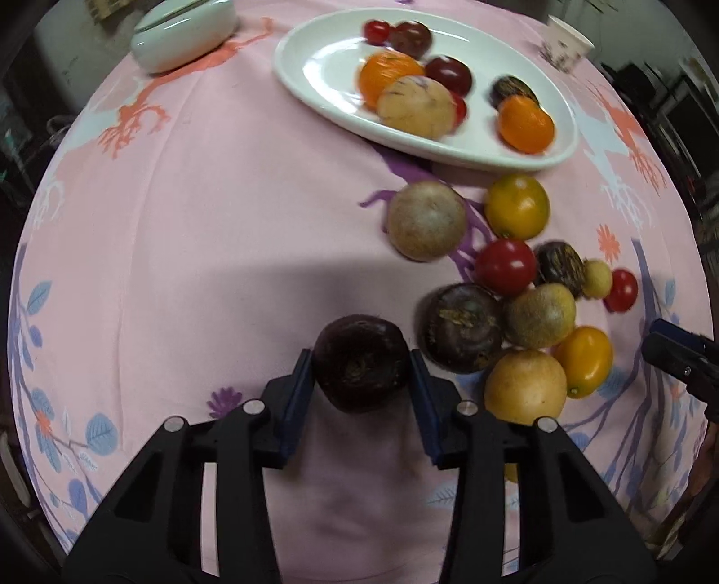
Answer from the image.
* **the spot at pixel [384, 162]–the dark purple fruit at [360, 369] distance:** 11.1 cm
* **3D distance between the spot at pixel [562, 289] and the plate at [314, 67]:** 23.1 cm
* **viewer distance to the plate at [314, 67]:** 17.0 cm
